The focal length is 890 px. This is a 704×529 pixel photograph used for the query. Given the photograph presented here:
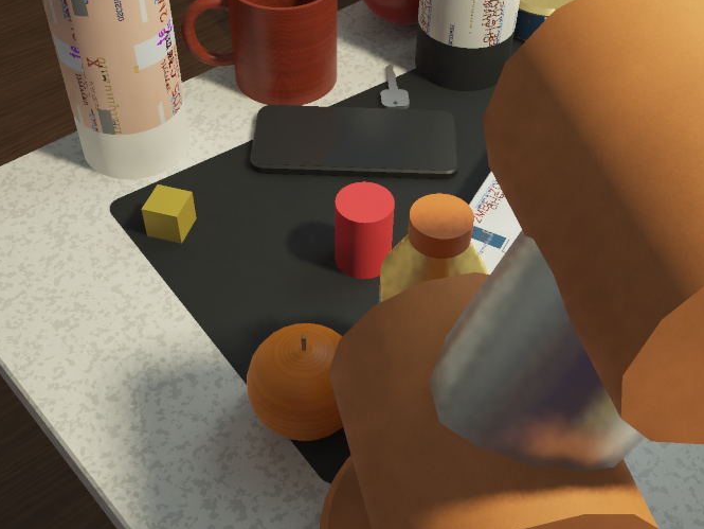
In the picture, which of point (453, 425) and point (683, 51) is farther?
point (453, 425)

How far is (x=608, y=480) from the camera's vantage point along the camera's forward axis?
1.019ft

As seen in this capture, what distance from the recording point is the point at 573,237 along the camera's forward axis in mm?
254

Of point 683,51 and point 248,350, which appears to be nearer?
point 683,51

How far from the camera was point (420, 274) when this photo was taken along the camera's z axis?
41.8 centimetres

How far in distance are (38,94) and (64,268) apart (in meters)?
1.50

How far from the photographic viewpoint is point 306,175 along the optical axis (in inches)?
24.81

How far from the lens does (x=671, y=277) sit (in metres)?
0.22

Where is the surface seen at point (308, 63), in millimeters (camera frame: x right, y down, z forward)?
(-32, -149, 659)

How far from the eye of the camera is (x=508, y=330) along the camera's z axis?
293 millimetres

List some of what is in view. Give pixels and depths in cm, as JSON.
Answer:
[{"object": "key", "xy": [394, 93], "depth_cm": 69.0}, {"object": "cylinder", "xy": [363, 229], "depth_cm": 53.2}, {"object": "mug", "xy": [276, 37], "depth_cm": 63.8}, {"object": "phone", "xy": [355, 142], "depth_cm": 64.2}]

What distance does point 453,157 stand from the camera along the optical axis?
63.3cm

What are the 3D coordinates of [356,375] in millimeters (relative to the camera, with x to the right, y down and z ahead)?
(2, 45, 361)

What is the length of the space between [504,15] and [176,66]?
24.4 centimetres

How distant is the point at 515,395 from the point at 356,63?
0.48m

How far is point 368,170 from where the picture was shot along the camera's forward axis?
2.048 ft

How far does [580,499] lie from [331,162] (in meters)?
0.37
